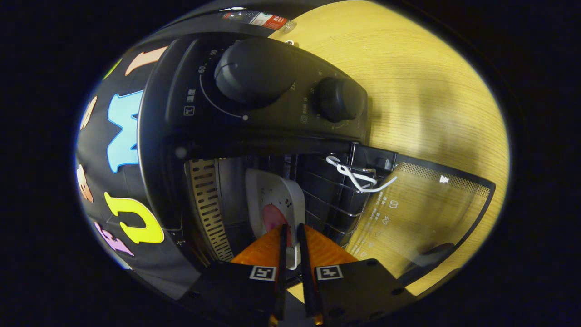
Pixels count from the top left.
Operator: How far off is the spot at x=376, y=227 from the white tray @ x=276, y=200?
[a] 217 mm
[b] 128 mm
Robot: [b]
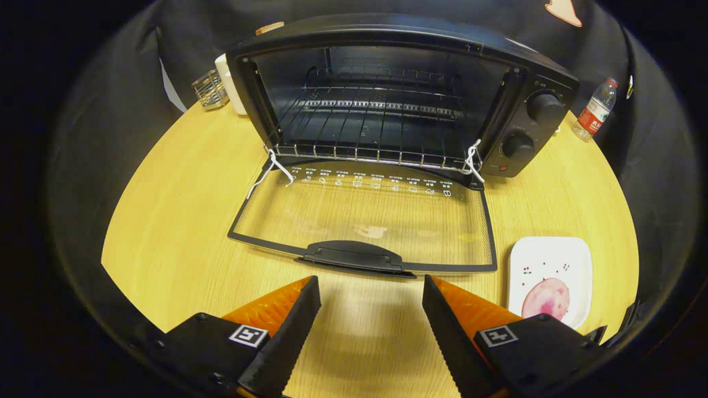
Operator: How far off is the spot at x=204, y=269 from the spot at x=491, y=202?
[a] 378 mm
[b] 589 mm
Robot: [a]
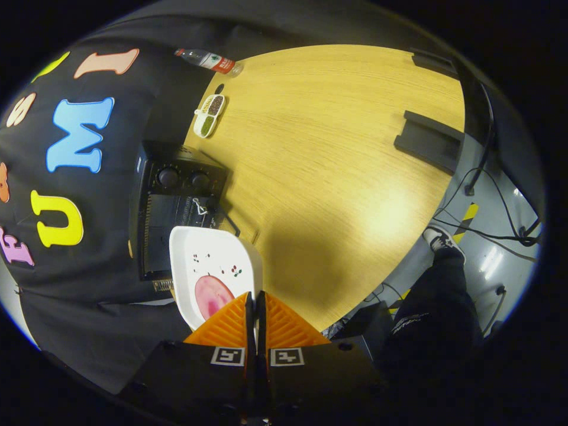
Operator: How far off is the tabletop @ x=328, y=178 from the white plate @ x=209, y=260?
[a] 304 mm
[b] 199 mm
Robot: [b]
